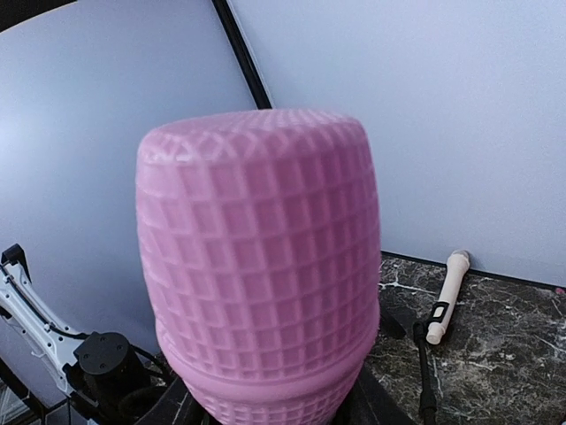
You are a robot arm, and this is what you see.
**Camera-to-surface at (393, 350) range, in millimeters?**
It's 461 mm away.

**Determine the distance from the surface at (448, 215) to the surface at (391, 180). (Unit: millimeters)**
They're about 153 mm apart.

**If I drew a straight line from the surface at (406, 286) to the surface at (283, 68), how long would it be, in millimeters?**
610 mm or so.

**What's the difference between how far the surface at (283, 68) is and how far the surface at (406, 286) is from the camera, in millimeters?**
The surface at (283, 68) is farther by 137 mm.

**Using depth, how far is the surface at (393, 350) from the surface at (118, 327), in millimeters?**
Around 654 mm.

**What's the range from the camera to the surface at (391, 180), in millimeters?**
Around 644 mm.

**Depth order question: does the surface at (448, 215) come after the surface at (118, 327) going away from the camera? Answer yes or no.**
No.

**At what distance from the camera does the surface at (417, 226) appear, in millimeters?**
Looks like 640 mm.

